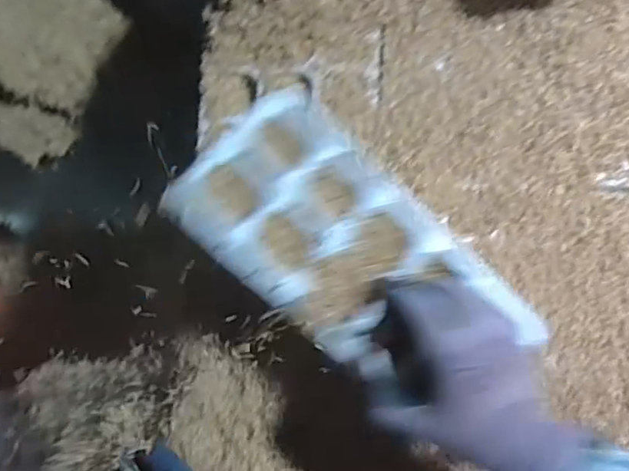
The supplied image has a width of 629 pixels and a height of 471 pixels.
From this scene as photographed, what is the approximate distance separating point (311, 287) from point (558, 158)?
0.933 ft

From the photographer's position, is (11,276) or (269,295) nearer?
(269,295)

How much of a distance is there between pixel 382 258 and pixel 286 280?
0.08m

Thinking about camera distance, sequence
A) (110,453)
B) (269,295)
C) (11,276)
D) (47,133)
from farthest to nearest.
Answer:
1. (11,276)
2. (47,133)
3. (110,453)
4. (269,295)

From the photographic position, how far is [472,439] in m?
0.38

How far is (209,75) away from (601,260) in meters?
0.42

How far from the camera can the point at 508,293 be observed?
1.485ft

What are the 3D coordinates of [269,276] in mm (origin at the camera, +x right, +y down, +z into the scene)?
(-34, 31, 443)

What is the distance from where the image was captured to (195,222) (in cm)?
43.4

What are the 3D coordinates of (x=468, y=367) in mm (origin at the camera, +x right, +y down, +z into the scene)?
(104, 88, 387)

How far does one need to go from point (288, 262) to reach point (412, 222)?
102 mm

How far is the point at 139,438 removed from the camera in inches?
21.12

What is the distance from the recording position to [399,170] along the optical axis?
56.3cm

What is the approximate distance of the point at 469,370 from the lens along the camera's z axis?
38.6 centimetres

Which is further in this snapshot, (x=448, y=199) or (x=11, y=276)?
(x=11, y=276)

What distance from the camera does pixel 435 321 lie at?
400 millimetres

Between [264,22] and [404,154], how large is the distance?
0.619ft

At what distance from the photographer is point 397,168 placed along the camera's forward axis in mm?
564

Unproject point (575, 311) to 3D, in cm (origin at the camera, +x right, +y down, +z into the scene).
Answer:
(24.5, 7.2, 53.4)

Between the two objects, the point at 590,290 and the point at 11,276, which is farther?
the point at 11,276

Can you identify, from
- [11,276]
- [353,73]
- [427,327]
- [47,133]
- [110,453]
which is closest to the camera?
[427,327]

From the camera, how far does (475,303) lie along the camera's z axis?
417mm

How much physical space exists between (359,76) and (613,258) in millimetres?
304
